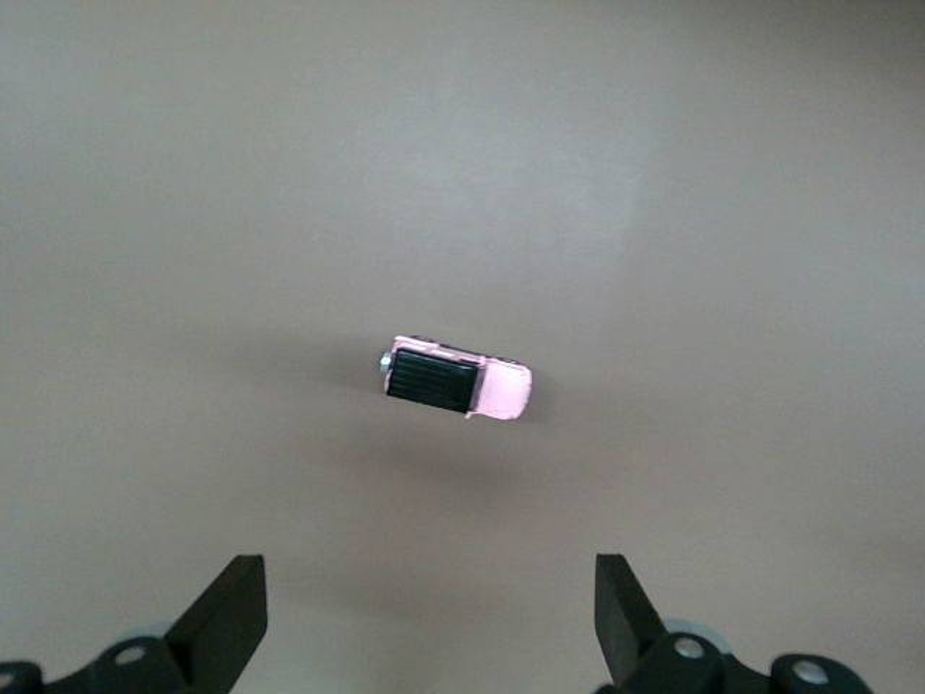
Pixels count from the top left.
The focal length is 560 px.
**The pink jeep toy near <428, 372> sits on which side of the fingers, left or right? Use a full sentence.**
To center on the pink jeep toy near <428, 372>, the arm must translate left.

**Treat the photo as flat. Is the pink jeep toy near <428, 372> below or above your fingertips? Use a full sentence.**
In the photo, the pink jeep toy near <428, 372> is above the fingertips.

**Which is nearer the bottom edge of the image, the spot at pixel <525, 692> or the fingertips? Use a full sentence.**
The spot at pixel <525, 692> is closer to the bottom edge than the fingertips.

